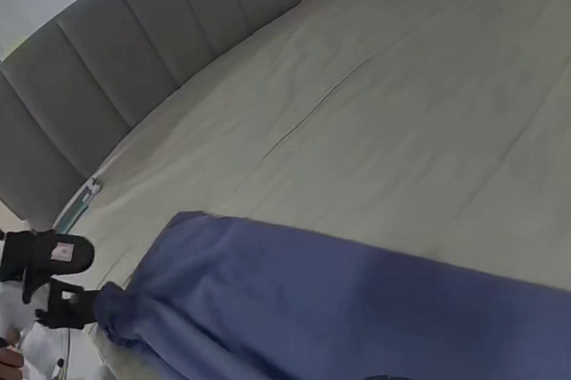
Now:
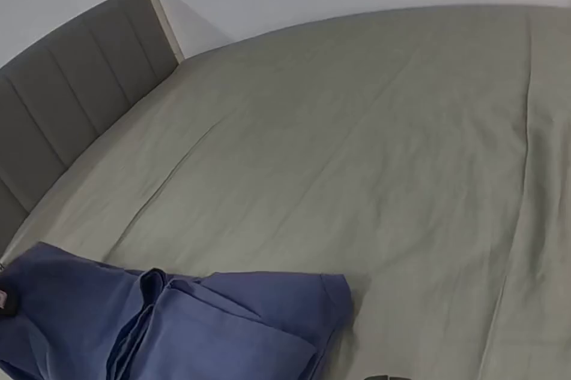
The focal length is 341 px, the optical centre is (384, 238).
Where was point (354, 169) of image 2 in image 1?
[559, 143]
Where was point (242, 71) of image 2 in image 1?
[389, 8]
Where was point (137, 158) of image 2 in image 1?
[268, 84]
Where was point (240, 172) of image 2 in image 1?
[412, 117]
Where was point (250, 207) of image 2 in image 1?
[431, 161]
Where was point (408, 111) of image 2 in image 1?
out of view
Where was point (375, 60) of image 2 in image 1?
[550, 23]
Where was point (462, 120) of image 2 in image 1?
out of view
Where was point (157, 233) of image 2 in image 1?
[302, 172]
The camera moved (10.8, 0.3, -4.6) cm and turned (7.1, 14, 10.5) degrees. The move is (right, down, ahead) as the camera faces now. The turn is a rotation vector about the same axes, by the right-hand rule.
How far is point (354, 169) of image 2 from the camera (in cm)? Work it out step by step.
In image 1: (559, 143)
Lens distortion: too large to triangulate
Depth by eye ≈ 37.5 cm
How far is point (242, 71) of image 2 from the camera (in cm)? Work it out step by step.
In image 1: (389, 8)
Lens distortion: too large to triangulate
Depth by eye ≈ 71.5 cm
